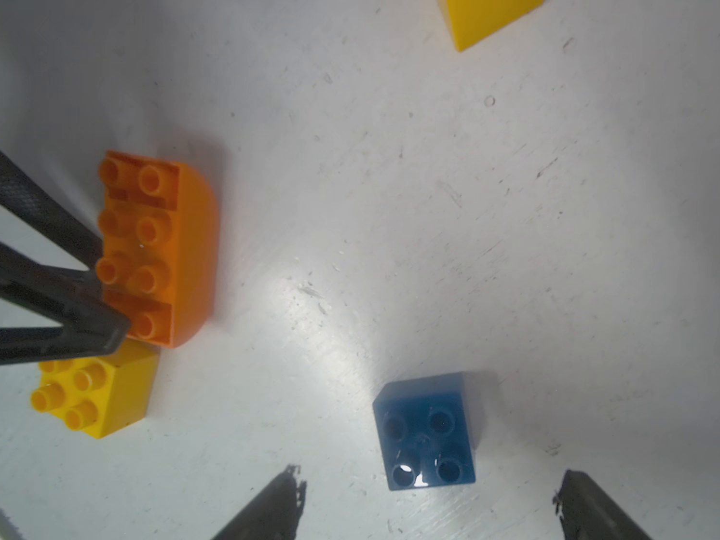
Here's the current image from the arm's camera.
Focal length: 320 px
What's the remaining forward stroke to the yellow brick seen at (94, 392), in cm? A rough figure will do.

Around 4 centimeters.

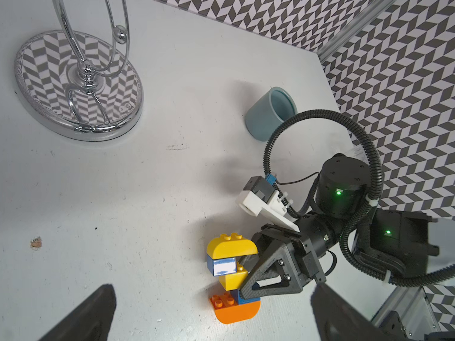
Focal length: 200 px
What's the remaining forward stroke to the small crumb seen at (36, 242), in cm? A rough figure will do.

Around 10 centimeters.

